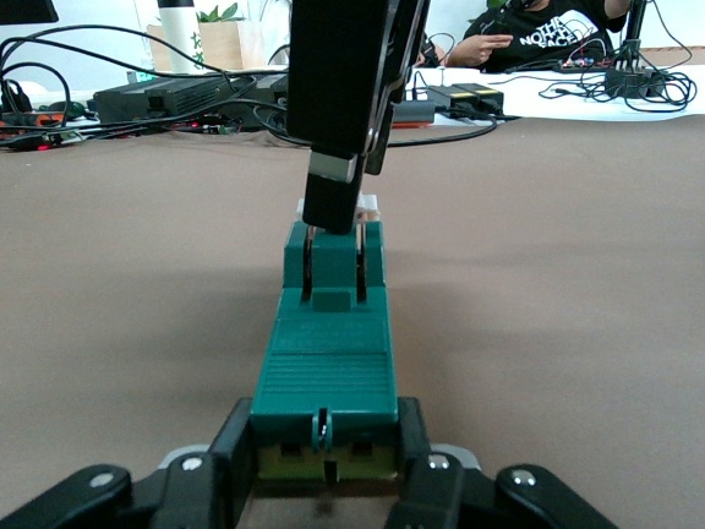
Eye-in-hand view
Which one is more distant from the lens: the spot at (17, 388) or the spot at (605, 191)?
My answer is the spot at (605, 191).
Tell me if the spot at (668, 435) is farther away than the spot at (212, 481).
Yes
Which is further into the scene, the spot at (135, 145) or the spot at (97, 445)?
The spot at (135, 145) is farther.
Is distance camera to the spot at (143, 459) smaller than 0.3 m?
Yes
